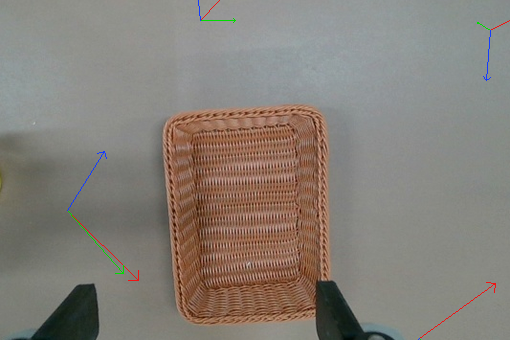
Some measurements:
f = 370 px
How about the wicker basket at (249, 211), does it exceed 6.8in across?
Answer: Yes
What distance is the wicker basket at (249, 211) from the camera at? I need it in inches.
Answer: 24.4in, roughly.
